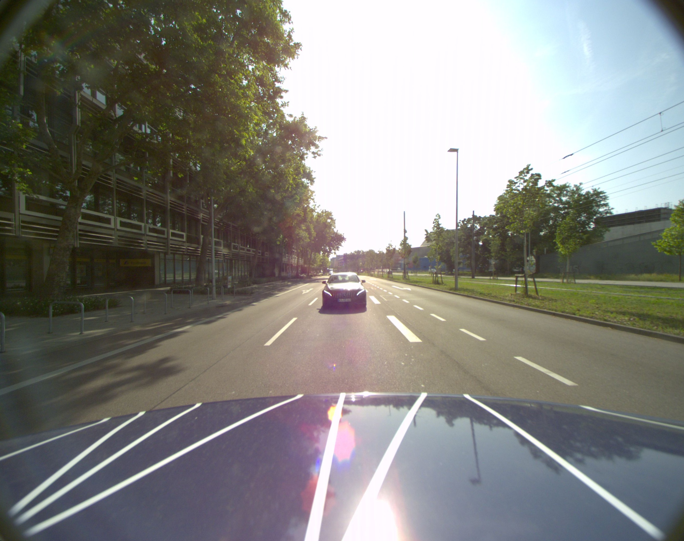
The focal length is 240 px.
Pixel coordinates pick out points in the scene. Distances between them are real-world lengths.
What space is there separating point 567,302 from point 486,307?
3164mm

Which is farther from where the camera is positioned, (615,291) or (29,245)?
(29,245)

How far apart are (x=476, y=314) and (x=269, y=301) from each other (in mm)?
10689

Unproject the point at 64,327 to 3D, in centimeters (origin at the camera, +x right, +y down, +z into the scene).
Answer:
(-882, 173, 761)

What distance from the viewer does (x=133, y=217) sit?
21.3 meters

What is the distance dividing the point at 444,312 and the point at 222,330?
25.0 feet

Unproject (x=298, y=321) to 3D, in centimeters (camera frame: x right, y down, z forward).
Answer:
(-153, 163, 819)

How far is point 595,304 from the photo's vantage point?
845 centimetres

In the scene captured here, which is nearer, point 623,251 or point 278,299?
point 278,299

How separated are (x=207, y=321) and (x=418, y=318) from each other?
7.48 m

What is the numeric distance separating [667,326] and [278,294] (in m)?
18.0

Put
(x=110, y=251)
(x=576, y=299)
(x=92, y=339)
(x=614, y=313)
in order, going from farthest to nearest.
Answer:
(x=110, y=251), (x=576, y=299), (x=614, y=313), (x=92, y=339)

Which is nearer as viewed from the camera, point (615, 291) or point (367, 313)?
point (367, 313)

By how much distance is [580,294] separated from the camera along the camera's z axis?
12148mm

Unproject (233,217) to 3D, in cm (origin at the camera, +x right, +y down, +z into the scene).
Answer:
(-1147, -582, 2513)

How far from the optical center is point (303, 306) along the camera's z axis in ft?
37.2

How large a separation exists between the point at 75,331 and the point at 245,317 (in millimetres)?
4751

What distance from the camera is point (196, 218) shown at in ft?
84.7

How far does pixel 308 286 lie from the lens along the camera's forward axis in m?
26.5

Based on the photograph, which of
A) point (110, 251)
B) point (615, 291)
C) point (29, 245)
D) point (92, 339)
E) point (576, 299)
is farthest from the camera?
point (110, 251)

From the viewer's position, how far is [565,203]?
5466 cm

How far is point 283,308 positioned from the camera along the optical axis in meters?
11.1

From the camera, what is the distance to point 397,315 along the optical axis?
8.67 meters
